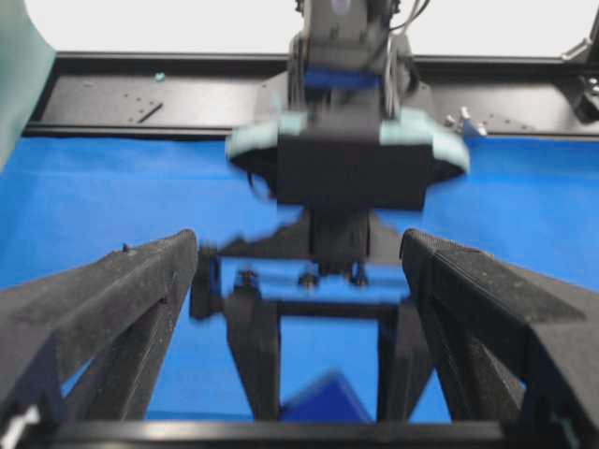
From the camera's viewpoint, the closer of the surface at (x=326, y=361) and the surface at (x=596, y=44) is the surface at (x=326, y=361).
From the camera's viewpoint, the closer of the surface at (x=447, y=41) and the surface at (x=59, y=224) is the surface at (x=59, y=224).
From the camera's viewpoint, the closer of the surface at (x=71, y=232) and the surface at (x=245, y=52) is the surface at (x=71, y=232).
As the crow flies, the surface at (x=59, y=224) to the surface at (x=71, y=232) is 1.7 centimeters.
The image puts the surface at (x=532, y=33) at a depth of 81.9 centimeters.
